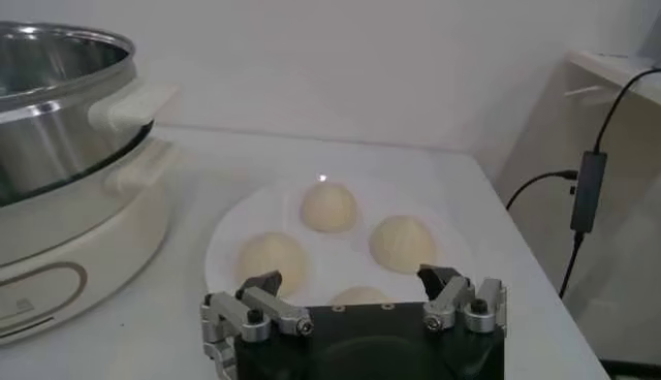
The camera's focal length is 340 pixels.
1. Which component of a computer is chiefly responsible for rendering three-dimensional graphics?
The graphics processing unit (GPU).
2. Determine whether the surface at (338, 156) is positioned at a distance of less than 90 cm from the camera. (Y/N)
Y
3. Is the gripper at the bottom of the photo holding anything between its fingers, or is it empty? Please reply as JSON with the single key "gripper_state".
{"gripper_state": "empty"}
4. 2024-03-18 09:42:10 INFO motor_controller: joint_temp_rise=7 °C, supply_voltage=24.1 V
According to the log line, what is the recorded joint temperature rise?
The recorded joint temperature rise is 7 °C.
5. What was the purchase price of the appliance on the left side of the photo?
The photo cannot show its price.
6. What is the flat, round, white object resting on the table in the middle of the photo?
It is a white plate.
